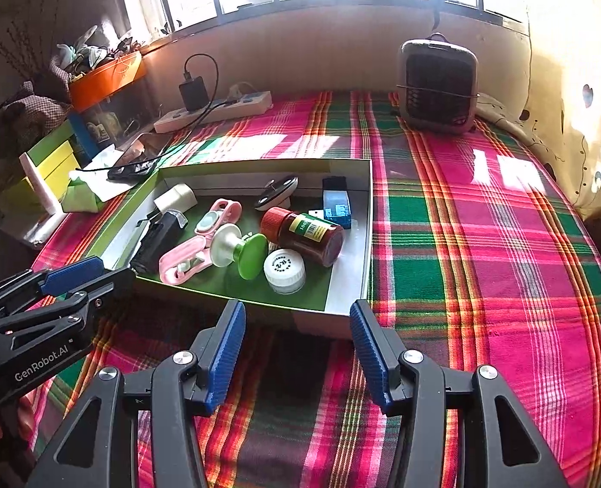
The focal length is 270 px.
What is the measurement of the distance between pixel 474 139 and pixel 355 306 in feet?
1.161

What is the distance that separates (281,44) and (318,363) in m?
0.570

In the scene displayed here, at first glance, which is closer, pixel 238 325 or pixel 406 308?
pixel 238 325

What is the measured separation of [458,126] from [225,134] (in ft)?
1.186

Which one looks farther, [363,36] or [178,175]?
[363,36]

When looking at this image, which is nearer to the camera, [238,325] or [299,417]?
[238,325]

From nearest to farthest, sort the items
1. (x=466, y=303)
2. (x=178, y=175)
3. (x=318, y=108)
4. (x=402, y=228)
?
(x=466, y=303)
(x=402, y=228)
(x=178, y=175)
(x=318, y=108)

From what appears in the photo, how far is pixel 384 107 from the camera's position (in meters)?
0.402

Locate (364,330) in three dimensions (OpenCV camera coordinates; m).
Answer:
(0.024, 0.033, 0.094)

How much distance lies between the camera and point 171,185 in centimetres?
29.0

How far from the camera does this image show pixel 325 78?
0.476 m

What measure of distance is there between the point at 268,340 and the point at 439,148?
301 millimetres

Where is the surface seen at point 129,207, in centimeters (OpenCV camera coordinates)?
(-18.3, -3.8, 23.8)

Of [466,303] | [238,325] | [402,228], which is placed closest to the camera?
[238,325]

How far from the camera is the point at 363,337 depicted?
0.095m

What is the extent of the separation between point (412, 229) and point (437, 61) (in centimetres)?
24.7

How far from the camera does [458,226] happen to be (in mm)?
203

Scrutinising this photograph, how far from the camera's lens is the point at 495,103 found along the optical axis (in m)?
0.362

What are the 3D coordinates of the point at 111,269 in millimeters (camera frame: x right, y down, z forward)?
(-188, 26, 214)

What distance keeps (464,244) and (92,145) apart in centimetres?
78.1

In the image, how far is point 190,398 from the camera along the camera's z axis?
6.3 centimetres

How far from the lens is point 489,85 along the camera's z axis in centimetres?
37.0

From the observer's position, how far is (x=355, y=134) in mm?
335
